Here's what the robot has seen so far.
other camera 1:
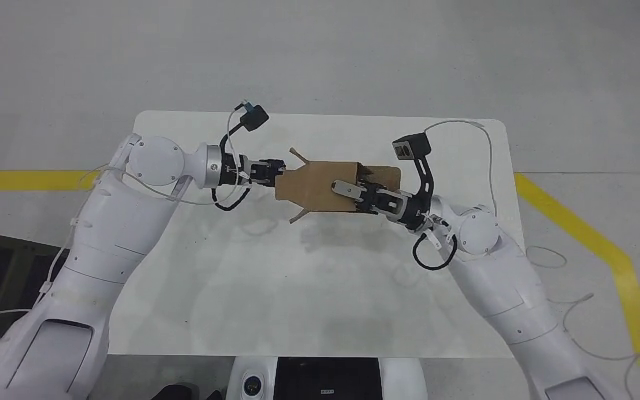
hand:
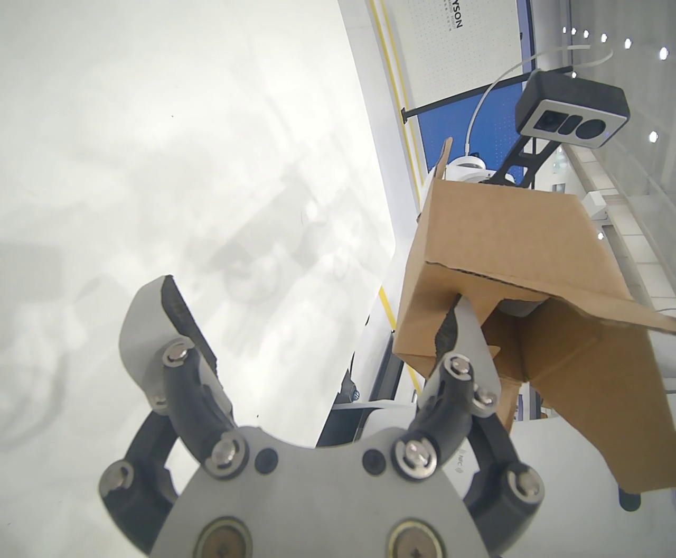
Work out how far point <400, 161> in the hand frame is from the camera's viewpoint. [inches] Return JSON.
{"answer_in": 102.0}
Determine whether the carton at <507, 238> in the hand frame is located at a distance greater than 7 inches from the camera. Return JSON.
{"answer": false}
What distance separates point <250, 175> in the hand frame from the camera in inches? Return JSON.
{"answer_in": 11.3}
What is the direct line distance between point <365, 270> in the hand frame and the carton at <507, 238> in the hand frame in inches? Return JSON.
{"answer_in": 17.6}
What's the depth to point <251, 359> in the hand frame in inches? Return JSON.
{"answer_in": 11.6}
